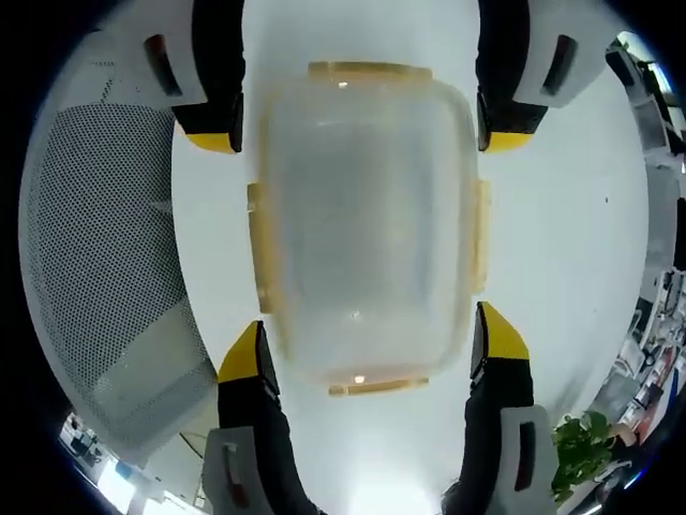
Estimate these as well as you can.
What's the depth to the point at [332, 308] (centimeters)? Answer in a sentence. From the viewpoint of this photo, the point at [332, 308] is 18.3 cm away.
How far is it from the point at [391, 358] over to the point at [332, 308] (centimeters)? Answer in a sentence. The point at [391, 358] and the point at [332, 308] are 7.8 cm apart.
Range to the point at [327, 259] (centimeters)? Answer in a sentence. From where the picture was taken, the point at [327, 259] is about 17.4 cm away.
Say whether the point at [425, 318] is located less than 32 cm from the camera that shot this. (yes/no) yes
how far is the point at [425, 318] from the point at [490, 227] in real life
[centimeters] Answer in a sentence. A straight line from the point at [490, 227] to the point at [425, 318] would be 10.3 cm long.
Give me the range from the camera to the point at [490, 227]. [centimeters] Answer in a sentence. From where the picture was taken, the point at [490, 227] is about 17.6 cm away.
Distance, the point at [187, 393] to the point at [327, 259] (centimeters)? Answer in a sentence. Taking depth into account, the point at [187, 393] and the point at [327, 259] are 21.6 cm apart.
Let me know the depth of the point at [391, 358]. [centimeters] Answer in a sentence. The distance from the camera to the point at [391, 358] is 19.7 cm.
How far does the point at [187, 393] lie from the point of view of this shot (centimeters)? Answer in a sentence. The distance from the camera to the point at [187, 393] comes out to 16.4 cm.
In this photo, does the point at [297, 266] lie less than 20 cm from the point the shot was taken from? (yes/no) yes
